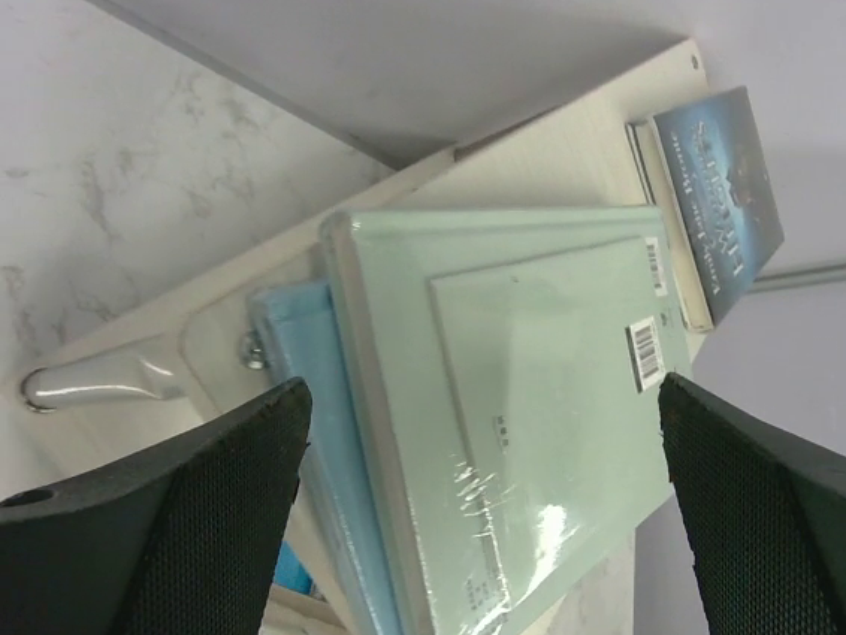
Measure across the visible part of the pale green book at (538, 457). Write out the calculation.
Physical size ≈ 14.9 cm
Endpoints: (488, 210), (566, 592)
Size in pixels = √((566 - 488)² + (592 - 210)²) = 390 px
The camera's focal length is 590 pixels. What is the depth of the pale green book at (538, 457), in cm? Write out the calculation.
Depth = focal length × physical size / size in pixels = 590 × 14.9 / 390 = 22.5 cm
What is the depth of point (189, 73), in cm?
52.9
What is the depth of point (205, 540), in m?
0.095
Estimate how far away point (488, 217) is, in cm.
21.8
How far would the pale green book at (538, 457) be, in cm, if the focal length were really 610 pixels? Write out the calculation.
Depth = focal length × physical size / size in pixels = 610 × 14.9 / 390 = 23.3 cm
